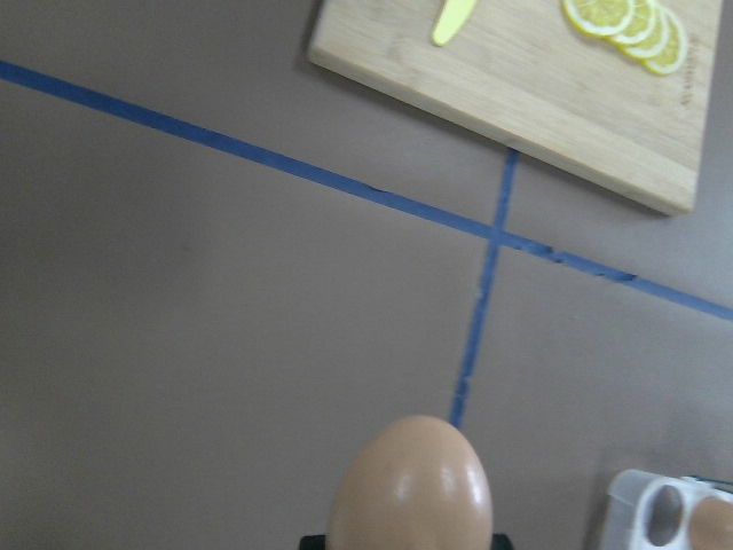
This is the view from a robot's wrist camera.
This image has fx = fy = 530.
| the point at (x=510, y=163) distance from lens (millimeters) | 396 |
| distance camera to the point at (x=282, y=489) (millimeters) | 319 |
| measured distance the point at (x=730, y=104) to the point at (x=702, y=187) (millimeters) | 92 |
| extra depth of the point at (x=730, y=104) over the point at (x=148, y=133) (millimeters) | 178 |
